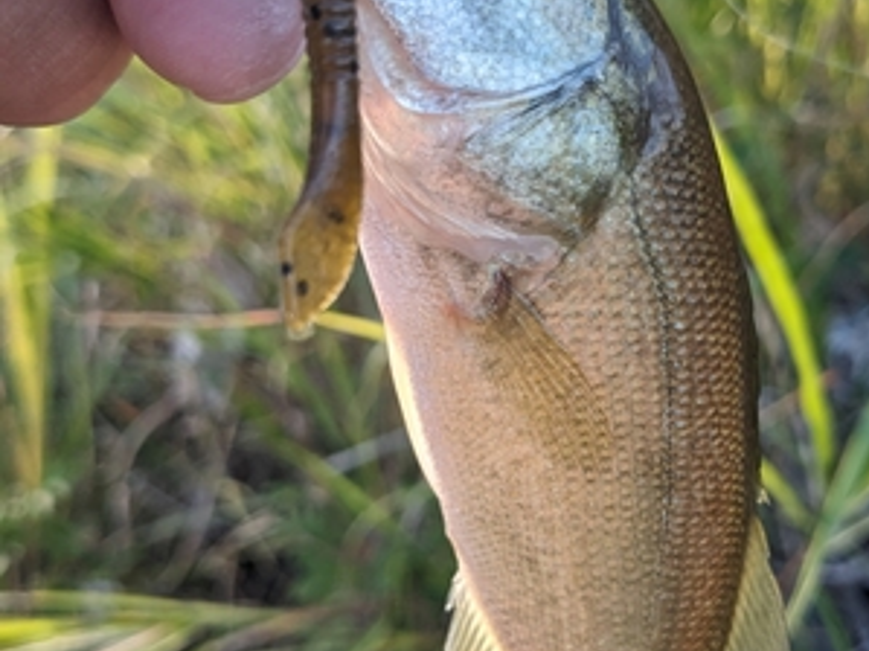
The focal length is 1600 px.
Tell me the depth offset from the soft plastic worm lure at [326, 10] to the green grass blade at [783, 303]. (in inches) 3.8 in.
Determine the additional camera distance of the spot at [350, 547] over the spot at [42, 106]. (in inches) 3.4 in.
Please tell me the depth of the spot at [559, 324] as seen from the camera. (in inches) 8.3 in.
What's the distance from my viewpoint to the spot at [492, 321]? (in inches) 8.2 in.
